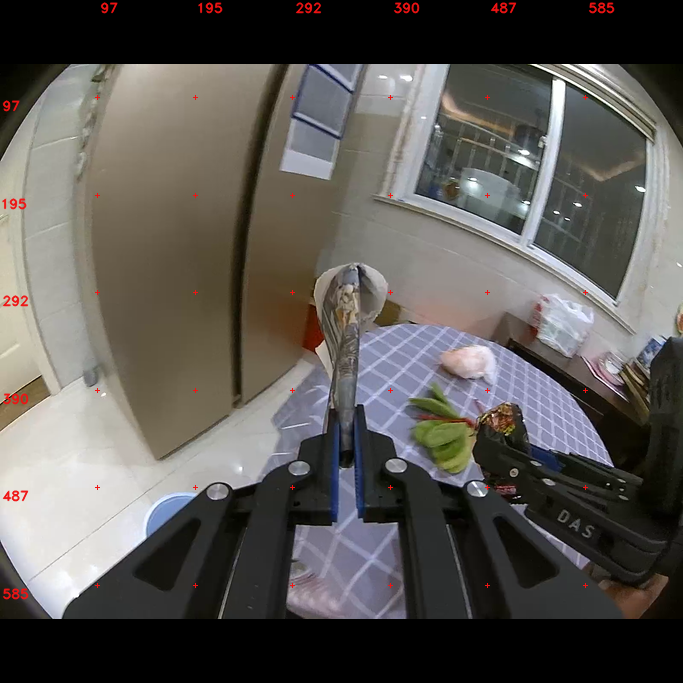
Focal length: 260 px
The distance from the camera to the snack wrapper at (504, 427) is one hundred fifty-three millimetres.
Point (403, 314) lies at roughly one thousand four hundred sixteen millimetres from the camera.
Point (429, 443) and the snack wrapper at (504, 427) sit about ninety-two millimetres from each other.
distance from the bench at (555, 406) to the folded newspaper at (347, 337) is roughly four hundred eighty-five millimetres
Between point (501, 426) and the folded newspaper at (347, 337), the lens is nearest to the folded newspaper at (347, 337).
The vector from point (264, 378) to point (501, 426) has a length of one thousand ninety-four millimetres.
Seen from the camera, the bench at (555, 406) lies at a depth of three hundred seventy millimetres.
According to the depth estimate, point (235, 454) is eight hundred eighty-four millimetres from the camera.
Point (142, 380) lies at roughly five hundred sixty-nine millimetres from the camera.
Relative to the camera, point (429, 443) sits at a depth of two hundred thirty-two millimetres.
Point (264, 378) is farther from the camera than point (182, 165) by seven hundred forty-six millimetres.
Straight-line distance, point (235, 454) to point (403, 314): one thousand eighty-five millimetres.
